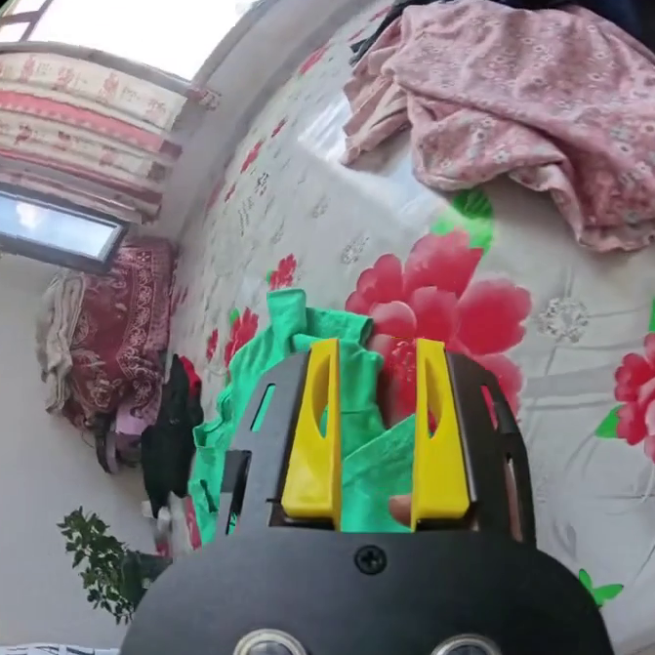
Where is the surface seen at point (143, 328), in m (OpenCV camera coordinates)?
(-0.845, -0.010, 1.127)

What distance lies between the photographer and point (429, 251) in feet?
0.731

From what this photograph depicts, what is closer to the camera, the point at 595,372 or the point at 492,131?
the point at 595,372

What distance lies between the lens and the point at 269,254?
1.579 ft

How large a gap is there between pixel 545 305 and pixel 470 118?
0.149 meters

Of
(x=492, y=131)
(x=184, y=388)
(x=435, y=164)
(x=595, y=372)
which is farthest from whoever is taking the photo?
(x=184, y=388)

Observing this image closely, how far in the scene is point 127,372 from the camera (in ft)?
3.131

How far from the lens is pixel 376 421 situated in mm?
214

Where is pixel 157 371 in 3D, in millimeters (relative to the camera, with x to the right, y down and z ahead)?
(-732, 172, 1061)

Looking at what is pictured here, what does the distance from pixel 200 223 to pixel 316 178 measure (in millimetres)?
966

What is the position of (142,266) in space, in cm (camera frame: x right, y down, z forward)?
(-101.7, -34.6, 132.2)

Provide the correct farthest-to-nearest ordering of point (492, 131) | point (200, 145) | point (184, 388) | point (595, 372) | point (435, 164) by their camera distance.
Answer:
1. point (200, 145)
2. point (184, 388)
3. point (435, 164)
4. point (492, 131)
5. point (595, 372)

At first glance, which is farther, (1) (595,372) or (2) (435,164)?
(2) (435,164)

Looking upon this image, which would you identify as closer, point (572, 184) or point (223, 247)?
point (572, 184)

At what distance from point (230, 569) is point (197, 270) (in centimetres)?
105.0

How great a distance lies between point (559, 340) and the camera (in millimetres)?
130

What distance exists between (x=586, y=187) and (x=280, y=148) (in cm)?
70.5

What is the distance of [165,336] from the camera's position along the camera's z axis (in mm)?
1144

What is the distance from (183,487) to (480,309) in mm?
779

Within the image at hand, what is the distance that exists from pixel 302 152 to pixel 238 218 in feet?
0.905

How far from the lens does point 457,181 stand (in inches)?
7.33

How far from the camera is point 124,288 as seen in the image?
1198 millimetres

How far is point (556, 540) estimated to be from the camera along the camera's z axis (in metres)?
0.095
